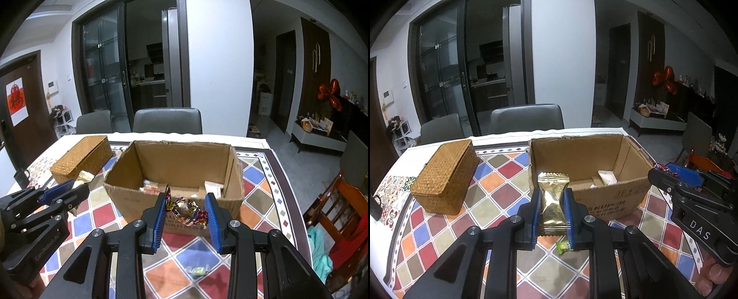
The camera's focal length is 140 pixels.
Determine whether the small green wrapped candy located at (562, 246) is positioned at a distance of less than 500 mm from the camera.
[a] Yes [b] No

[a]

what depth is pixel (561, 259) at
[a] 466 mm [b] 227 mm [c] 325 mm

[b]

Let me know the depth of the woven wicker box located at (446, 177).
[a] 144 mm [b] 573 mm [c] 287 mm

[c]

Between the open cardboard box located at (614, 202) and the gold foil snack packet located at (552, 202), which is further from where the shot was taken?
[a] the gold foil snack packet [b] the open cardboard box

[b]

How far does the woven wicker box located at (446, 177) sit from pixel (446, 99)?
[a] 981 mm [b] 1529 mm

[b]

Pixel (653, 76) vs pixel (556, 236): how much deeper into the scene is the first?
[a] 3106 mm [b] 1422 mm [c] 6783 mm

[b]

